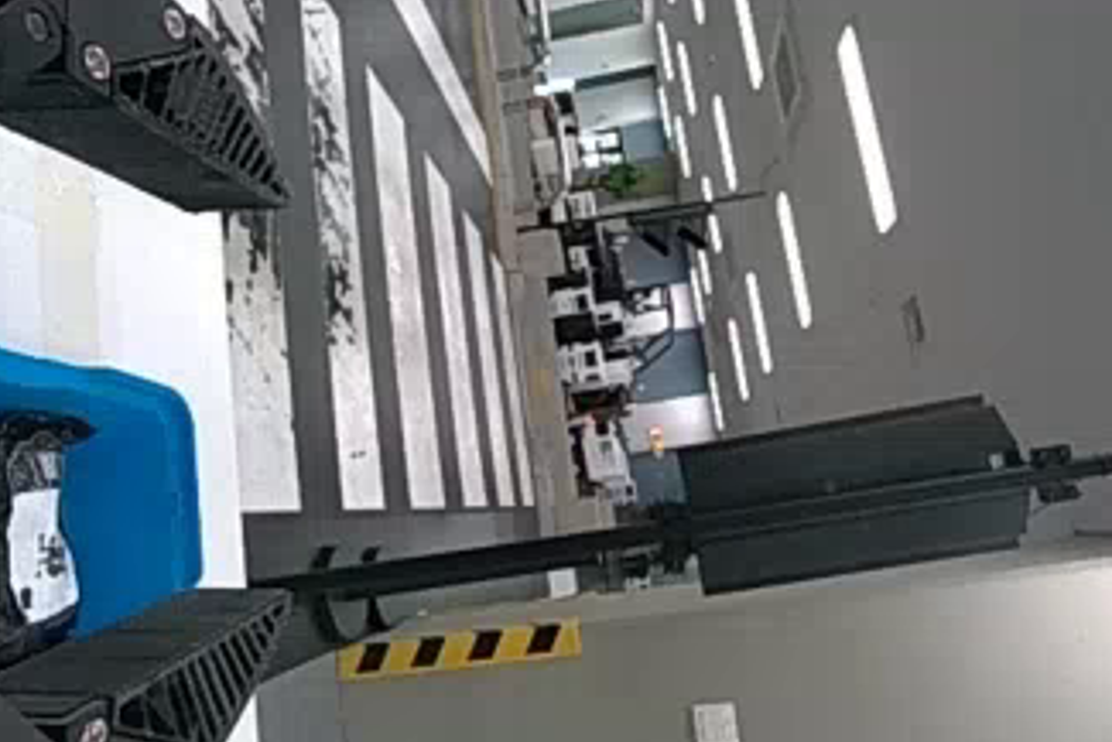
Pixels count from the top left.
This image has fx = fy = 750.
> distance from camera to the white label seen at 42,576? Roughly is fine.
37 centimeters
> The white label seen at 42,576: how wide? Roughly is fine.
3 centimeters
